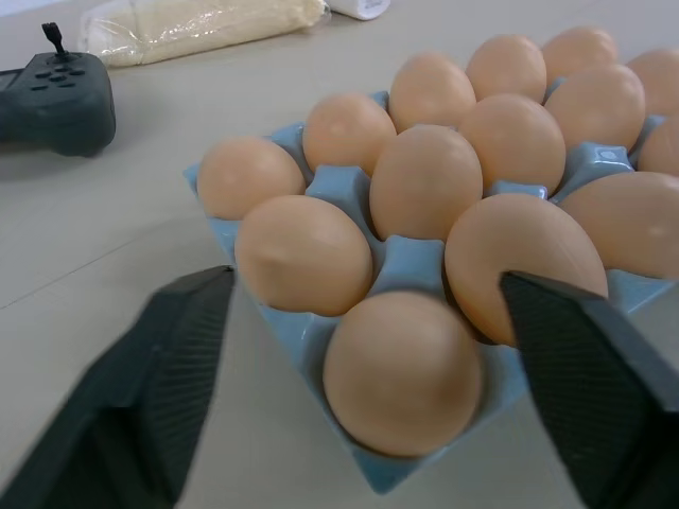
Measure the width of the corner egg at (403, 370) from the image. roughly 1.5 inches
What's the distance to the corner egg at (403, 370) from the camera position? roughly 3.5 inches
